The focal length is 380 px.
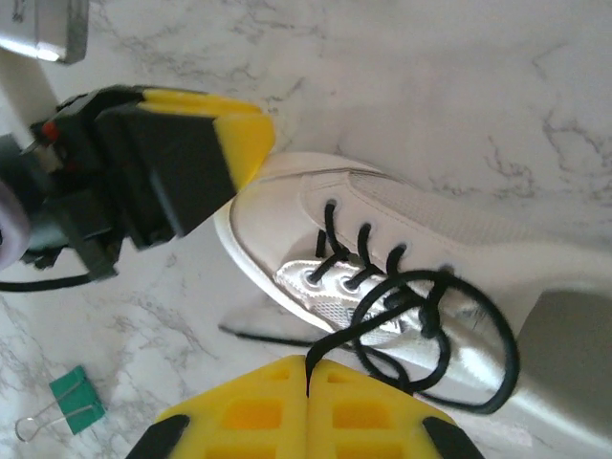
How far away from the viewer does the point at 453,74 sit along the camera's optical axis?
18.4 cm

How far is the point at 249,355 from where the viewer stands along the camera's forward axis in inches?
10.12

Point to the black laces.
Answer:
(421,316)

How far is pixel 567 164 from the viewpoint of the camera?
0.168 metres

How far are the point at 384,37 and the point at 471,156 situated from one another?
7.7 cm

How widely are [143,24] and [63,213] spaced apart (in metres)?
0.186

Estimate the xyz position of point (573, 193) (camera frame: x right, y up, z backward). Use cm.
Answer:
(12.1, 1.8, -16.8)

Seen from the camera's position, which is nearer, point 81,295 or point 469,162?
point 469,162

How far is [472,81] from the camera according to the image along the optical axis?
0.181 metres

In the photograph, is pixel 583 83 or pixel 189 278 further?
pixel 189 278

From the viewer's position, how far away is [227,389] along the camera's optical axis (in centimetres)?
7.4

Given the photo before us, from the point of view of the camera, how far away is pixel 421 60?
190mm

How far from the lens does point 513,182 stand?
178mm

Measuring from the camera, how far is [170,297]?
283mm

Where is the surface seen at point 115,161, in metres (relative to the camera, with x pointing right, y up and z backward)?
(-0.079, 0.030, -0.156)

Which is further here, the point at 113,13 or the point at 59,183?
the point at 113,13

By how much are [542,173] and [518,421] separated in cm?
12.4

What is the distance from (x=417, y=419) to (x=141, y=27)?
303 millimetres
